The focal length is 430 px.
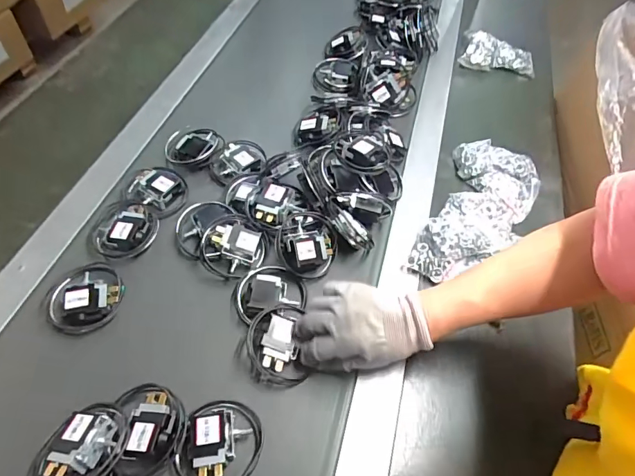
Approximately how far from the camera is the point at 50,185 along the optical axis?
0.681m

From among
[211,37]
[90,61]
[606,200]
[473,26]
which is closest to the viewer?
[606,200]

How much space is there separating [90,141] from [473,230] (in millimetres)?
608

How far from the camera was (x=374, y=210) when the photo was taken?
21.27 inches

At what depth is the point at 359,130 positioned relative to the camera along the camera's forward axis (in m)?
0.630

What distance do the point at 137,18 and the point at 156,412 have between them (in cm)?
113.2

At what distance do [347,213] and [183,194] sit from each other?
0.237 meters

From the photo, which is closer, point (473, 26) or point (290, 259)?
point (290, 259)

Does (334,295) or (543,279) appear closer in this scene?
(543,279)

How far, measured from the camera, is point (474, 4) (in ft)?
3.268

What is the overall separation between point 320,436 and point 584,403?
27.2cm

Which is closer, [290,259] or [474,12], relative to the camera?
[290,259]

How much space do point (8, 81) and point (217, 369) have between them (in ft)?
6.677

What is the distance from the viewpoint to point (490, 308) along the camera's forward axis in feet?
1.337

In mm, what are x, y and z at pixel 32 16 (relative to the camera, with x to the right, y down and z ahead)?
(-1169, -912, 1763)

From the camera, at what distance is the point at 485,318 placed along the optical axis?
0.410 metres

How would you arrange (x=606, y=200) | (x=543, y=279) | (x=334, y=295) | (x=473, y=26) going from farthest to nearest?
(x=473, y=26)
(x=334, y=295)
(x=543, y=279)
(x=606, y=200)

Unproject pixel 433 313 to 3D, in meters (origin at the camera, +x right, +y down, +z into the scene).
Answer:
(0.112, 0.073, 0.416)

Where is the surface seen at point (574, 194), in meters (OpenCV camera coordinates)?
(0.471, -0.079, 0.789)

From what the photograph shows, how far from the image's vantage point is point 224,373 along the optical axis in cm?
50.7

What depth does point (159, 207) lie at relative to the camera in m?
0.578

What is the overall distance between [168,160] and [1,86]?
1798 millimetres

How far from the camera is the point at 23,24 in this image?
1.759 metres
